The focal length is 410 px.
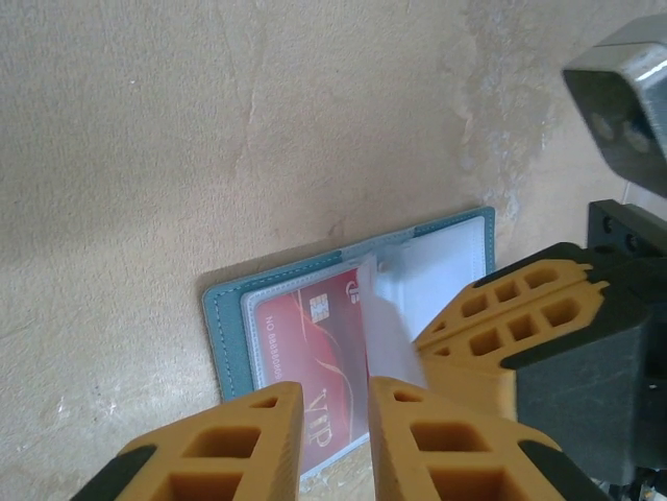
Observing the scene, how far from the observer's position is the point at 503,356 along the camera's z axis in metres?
0.118

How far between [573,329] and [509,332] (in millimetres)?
19

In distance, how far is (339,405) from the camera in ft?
0.635

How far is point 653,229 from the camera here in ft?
0.435

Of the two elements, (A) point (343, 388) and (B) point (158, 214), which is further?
(A) point (343, 388)

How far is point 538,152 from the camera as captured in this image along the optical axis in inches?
9.47

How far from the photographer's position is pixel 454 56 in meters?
0.188

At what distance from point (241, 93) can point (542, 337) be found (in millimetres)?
122

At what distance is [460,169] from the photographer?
206 millimetres

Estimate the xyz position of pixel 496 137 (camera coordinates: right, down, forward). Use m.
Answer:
(0.089, -0.059, 0.216)

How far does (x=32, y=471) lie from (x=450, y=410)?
0.134 metres

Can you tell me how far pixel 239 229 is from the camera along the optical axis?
0.148 meters

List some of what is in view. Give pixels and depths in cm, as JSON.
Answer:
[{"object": "card holder", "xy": [221, 318], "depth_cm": 14.7}]

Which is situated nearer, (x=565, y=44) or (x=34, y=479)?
(x=34, y=479)

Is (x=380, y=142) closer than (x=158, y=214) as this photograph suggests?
No

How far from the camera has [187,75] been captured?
0.128 metres

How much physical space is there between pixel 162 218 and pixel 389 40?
0.115 meters

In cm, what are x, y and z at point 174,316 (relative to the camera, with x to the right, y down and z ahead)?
(-5.4, 2.4, 14.1)
